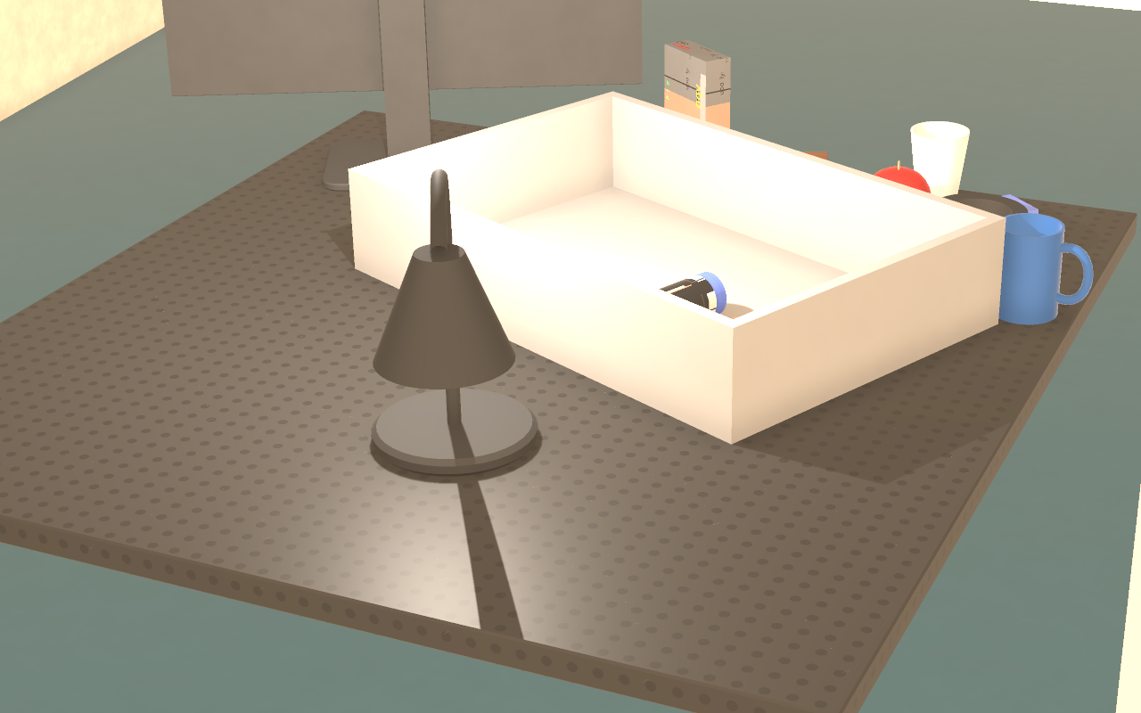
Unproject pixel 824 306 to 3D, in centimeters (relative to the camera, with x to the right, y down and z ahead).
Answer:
(24.2, -4.8, 198.6)

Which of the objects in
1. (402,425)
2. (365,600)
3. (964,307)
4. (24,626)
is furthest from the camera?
(24,626)

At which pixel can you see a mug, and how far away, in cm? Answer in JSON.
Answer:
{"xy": [1037, 269], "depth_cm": 216.4}

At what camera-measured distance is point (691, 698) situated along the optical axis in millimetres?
1607

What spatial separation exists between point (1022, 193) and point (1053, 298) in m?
3.03

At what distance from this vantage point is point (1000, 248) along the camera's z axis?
215.4cm

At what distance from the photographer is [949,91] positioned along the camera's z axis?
19.326ft

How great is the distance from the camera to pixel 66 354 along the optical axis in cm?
217.1

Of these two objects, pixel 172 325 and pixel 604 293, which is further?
pixel 172 325

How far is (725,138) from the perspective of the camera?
7.897ft

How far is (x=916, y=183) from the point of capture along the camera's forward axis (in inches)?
94.62

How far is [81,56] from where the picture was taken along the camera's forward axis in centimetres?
618.7

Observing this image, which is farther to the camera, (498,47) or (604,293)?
(498,47)

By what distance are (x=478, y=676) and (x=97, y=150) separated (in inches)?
109.58

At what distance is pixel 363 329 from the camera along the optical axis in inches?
87.15

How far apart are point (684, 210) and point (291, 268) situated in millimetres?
478

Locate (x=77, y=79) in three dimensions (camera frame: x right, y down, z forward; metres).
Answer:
(-1.458, -0.819, 6.154)

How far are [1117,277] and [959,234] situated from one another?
2.68 metres
